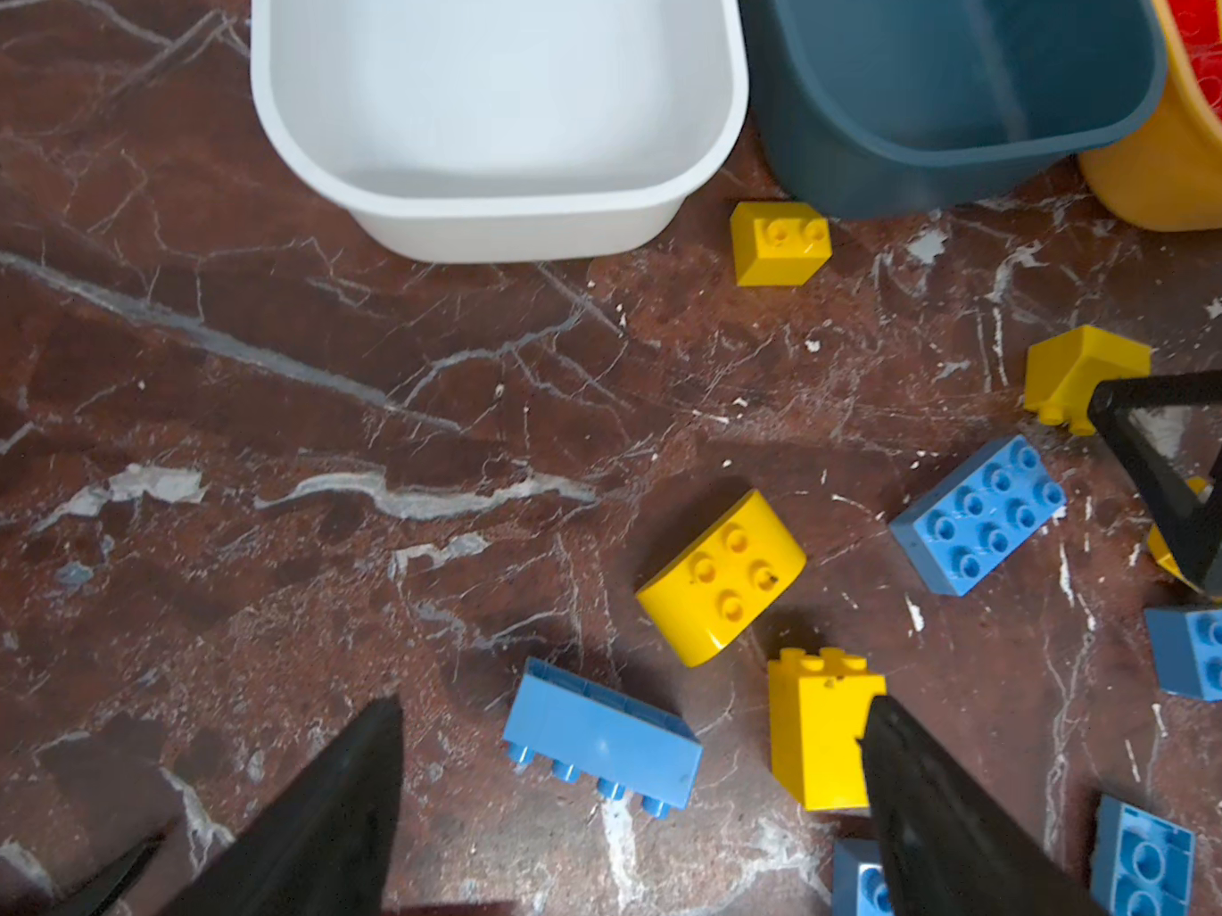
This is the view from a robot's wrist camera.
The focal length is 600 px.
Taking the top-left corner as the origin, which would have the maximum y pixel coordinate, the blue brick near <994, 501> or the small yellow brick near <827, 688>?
The small yellow brick

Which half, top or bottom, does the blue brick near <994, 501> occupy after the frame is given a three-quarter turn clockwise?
Top

